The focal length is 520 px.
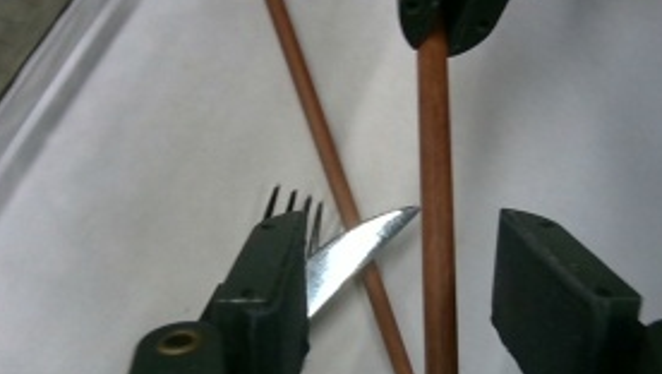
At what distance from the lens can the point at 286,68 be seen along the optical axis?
0.199 meters

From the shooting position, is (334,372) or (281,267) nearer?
(281,267)

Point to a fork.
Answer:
[305,209]

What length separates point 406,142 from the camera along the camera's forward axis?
0.603ft

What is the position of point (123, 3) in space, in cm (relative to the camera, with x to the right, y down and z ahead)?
(-8.2, -7.2, 21.5)

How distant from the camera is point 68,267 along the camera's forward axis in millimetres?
169

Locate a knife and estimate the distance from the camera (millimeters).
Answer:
(363, 248), 161 millimeters

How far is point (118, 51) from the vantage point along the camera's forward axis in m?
0.205

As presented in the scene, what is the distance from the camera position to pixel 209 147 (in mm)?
186

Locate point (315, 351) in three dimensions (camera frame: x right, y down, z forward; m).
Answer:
(-0.005, 0.050, 0.155)

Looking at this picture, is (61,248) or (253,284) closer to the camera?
(253,284)

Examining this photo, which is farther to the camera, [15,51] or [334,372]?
[15,51]

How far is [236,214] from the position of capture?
174mm

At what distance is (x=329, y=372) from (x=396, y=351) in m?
0.021

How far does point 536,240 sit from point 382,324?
7.9cm

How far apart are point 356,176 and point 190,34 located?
8.8 cm

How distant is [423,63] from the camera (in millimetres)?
127

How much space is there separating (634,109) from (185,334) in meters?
0.182

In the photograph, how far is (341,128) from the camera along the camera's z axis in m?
0.187
